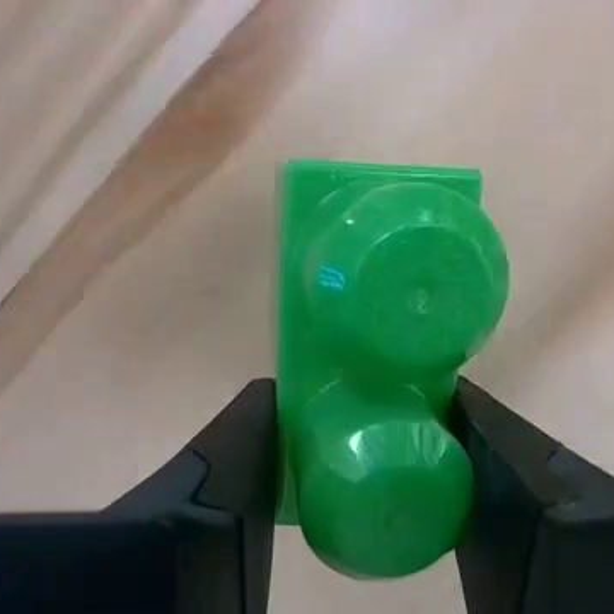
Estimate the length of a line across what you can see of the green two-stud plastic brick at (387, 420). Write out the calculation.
Real size ≈ 6.1 cm
Edges: (382, 579), (397, 165)
Size in pixels = √((397 - 382)² + (579 - 165)²) = 414 px
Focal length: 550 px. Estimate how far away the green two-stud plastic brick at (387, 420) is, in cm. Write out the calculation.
Depth = focal length × real size / size in pixels = 550 × 6.1 / 414 = 8.1 cm
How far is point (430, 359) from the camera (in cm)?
7.6
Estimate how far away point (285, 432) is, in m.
0.09
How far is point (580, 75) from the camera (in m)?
0.13
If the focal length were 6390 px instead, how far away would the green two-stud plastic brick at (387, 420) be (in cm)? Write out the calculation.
Depth = focal length × real size / size in pixels = 6390 × 6.1 / 414 = 94.2 cm
